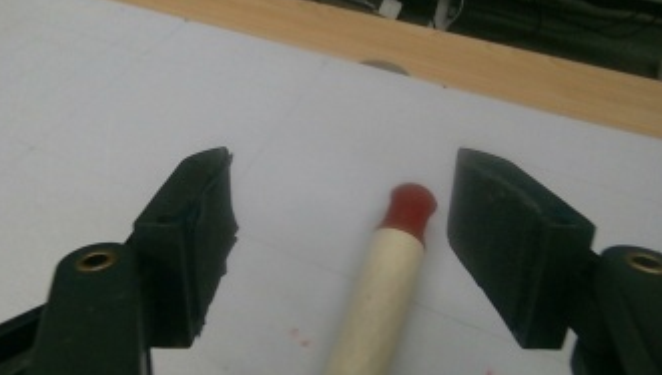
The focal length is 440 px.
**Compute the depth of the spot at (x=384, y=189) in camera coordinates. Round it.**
0.23m

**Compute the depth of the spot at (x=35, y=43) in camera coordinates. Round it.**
0.30m

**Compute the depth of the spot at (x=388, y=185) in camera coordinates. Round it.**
0.23m

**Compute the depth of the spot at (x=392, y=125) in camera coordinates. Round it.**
0.26m

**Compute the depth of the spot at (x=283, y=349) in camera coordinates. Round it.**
0.17m

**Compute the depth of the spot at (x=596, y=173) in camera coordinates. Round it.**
0.24m

